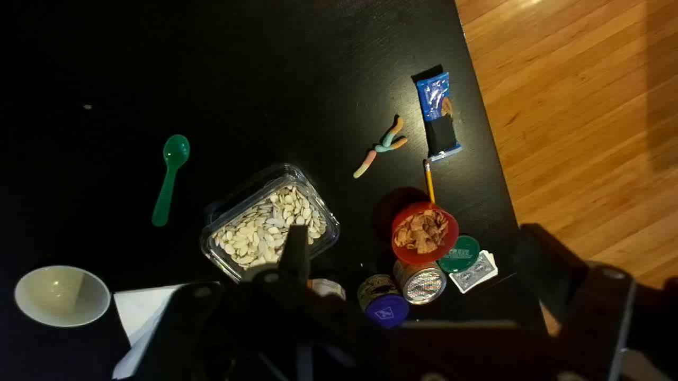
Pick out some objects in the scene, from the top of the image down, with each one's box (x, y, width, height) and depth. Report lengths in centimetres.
1. blue snack package: [416, 72, 46, 89], 58.2 cm
2. green plastic spoon: [152, 134, 38, 92], 54.4 cm
3. clear plastic container: [200, 164, 140, 119], 61.6 cm
4. red bowl: [391, 202, 68, 62], 68.8 cm
5. green round lid: [438, 235, 42, 38], 73.8 cm
6. playing card: [449, 250, 49, 44], 77.7 cm
7. metal can: [394, 260, 53, 45], 69.7 cm
8. white bowl: [14, 265, 97, 63], 59.0 cm
9. metal can: [358, 274, 51, 54], 69.2 cm

